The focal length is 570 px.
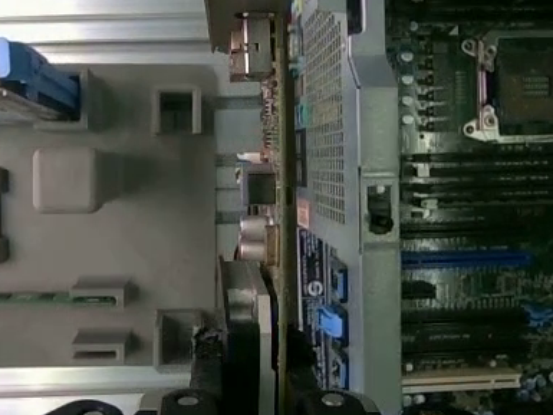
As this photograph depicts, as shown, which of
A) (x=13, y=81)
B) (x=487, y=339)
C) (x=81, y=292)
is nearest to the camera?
(x=13, y=81)

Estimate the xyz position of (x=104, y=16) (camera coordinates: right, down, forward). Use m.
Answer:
(-0.115, -0.128, 0.365)

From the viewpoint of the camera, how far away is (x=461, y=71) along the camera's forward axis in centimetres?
37.9

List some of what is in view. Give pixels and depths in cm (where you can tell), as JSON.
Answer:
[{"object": "green motherboard", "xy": [513, 197], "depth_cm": 38.9}, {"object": "gpu", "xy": [257, 197]}]

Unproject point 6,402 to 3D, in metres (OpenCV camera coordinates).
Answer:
(-0.185, 0.134, 0.374)

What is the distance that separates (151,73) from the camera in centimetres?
36.7

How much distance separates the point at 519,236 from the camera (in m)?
0.392

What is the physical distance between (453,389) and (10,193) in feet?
1.045

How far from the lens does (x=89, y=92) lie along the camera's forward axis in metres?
0.334

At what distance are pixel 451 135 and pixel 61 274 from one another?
275mm

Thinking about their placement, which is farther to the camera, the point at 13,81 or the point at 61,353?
the point at 61,353

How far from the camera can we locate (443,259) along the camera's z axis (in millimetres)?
387

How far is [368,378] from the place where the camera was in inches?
9.17

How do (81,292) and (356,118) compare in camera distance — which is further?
(81,292)

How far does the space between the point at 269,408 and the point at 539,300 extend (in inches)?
12.48

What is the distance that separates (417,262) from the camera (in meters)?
0.384

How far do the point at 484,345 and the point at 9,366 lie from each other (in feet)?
1.048

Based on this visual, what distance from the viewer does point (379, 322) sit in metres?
0.232
